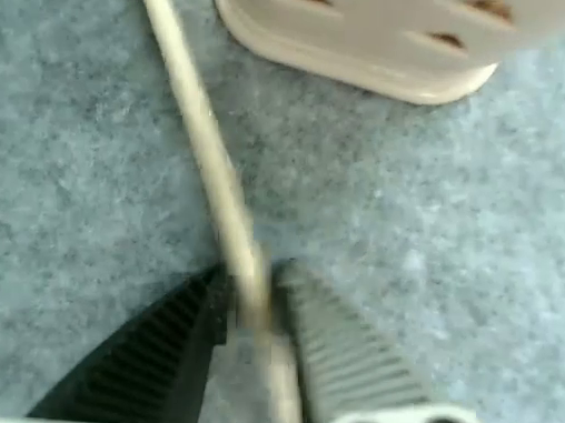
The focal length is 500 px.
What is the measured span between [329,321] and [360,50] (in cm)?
5.7

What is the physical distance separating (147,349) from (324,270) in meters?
0.045

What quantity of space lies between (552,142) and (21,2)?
13.0cm

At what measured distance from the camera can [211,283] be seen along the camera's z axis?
0.114 meters

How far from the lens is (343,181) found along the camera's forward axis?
0.394 feet

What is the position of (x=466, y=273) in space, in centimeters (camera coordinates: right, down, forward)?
(4.4, 1.5, 12.4)

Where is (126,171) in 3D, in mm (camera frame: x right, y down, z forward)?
(-37, -9, 116)

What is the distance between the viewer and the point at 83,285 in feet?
0.380

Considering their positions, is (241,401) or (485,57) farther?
(241,401)

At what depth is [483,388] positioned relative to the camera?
125 millimetres

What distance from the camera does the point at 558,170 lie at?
4.94 inches

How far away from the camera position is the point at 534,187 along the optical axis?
0.410 feet

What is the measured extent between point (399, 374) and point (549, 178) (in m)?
0.067

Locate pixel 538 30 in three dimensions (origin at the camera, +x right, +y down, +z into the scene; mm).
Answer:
(40, -29, 82)

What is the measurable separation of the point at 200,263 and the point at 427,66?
0.219 ft

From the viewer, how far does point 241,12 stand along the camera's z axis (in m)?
0.111

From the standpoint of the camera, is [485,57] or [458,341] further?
[458,341]

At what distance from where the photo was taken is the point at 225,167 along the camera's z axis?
11.7 centimetres

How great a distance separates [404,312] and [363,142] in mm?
42

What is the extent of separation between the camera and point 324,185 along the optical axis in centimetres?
11.9
